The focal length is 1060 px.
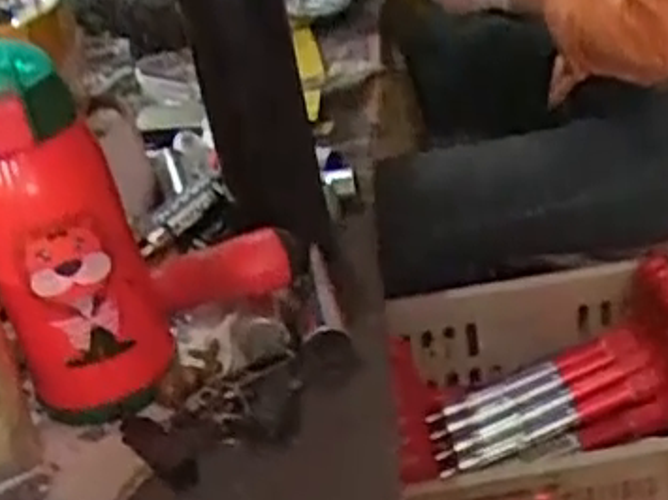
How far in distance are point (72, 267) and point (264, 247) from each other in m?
0.109

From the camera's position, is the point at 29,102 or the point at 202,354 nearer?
the point at 29,102

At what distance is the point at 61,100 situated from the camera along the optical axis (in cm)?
52.6

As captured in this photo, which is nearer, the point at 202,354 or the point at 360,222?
the point at 202,354

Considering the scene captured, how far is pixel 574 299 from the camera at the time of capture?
1.286 m

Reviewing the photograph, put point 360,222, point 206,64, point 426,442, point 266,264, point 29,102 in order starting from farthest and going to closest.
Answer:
point 426,442, point 360,222, point 206,64, point 266,264, point 29,102

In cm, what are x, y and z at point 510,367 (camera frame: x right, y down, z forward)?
(22.2, 14.8, 132.1)

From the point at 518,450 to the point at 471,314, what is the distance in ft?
0.599

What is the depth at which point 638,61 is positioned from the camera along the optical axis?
1.321m

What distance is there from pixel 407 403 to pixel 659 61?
20.86 inches

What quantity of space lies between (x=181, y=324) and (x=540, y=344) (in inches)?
29.12

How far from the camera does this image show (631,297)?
50.06 inches

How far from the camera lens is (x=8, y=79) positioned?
20.72 inches

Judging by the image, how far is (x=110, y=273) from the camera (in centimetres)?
57.1

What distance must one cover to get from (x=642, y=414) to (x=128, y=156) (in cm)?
66.7

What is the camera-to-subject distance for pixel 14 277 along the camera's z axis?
0.571 m

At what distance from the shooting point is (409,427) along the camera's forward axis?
1156 millimetres

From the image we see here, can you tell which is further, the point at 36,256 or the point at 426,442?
the point at 426,442

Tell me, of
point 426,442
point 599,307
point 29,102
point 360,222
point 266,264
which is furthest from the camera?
point 599,307

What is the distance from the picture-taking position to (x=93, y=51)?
1221mm

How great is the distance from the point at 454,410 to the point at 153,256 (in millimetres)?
615

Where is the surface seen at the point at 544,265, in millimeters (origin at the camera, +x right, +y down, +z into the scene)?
(298, 23, 1490)

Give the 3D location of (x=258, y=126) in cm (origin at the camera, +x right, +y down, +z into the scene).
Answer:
(-4.9, -8.0, 69.3)
